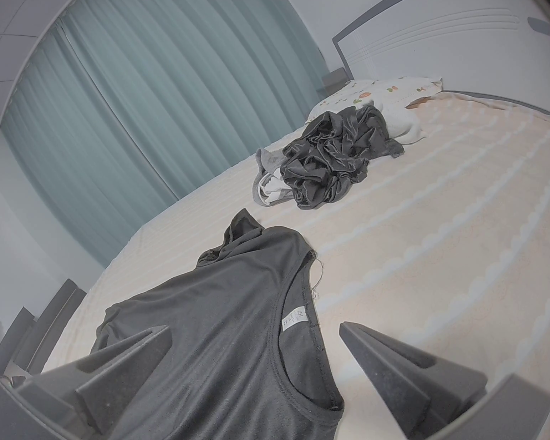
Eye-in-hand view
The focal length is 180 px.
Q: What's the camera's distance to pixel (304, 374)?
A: 13.8 cm
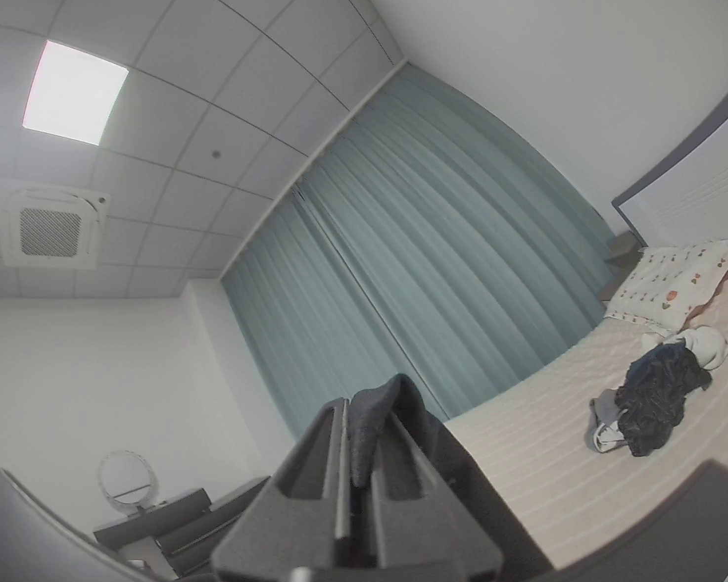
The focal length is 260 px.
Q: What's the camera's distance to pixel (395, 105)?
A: 195.4 cm
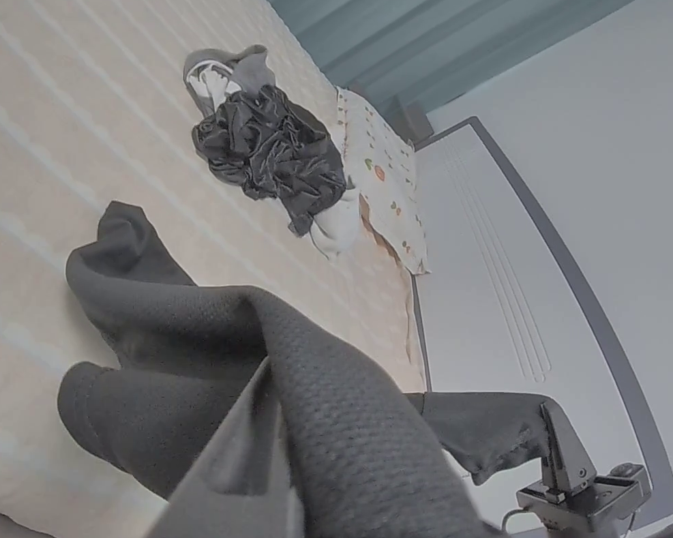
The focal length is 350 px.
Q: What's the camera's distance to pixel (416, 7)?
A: 130.9 cm
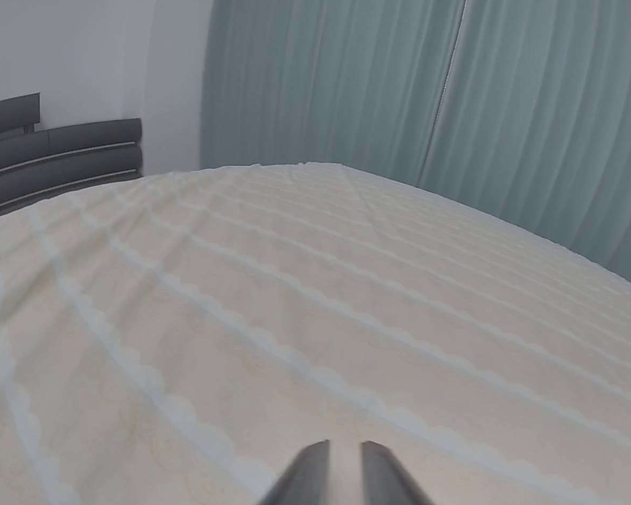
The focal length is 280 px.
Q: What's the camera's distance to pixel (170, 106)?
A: 174.7 cm
